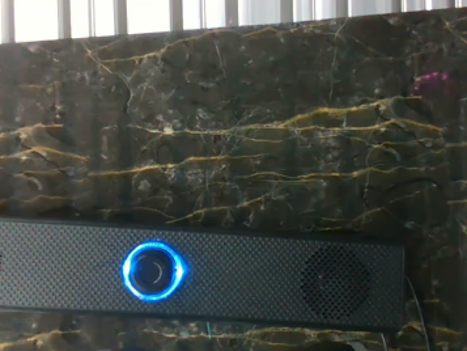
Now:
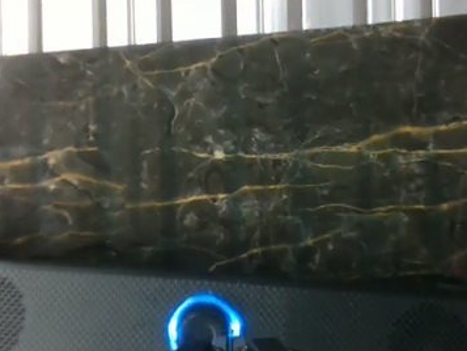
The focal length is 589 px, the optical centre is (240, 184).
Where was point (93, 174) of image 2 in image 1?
[60, 147]
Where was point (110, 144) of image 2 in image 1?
[74, 121]
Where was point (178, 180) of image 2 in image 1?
[133, 152]
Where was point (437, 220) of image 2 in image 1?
[349, 185]
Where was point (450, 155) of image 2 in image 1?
[360, 131]
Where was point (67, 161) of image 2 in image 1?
[37, 136]
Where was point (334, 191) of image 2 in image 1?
[265, 161]
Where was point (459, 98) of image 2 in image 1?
[368, 84]
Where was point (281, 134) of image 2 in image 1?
[221, 113]
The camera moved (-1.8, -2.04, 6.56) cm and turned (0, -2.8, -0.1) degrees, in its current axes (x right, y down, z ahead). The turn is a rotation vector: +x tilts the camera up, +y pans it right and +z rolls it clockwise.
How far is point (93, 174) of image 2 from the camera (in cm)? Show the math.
Match in image 1: (60, 147)
Lens distortion: small
With the camera's turn undone = (60, 147) rotated by (0, 2.8, 0.1) degrees = (91, 147)
Parallax in y = 147 − 174 = -27 px
Pixels from centre = 147 − 184 = -37 px
Depth = (focal length × move down − pixels from centre × move ahead) / parallax = (589 × (-2.04) − (-37) × 6.56) / (-27) = (-1201.56 − (-242.72)) / (-27) = -958.84 / (-27) = 35.5 cm
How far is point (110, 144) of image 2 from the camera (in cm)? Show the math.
Match in image 1: (74, 121)
Lens distortion: small
With the camera's turn undone = (74, 121) rotated by (0, 2.8, 0.1) degrees = (105, 122)
Parallax in y = 122 − 144 = -22 px
Pixels from centre = 122 − 184 = -62 px
Depth = (focal length × move down − pixels from centre × move ahead) / parallax = (589 × (-2.04) − (-62) × 6.56) / (-22) = (-1201.56 − (-406.72)) / (-22) = -794.84 / (-22) = 36.1 cm
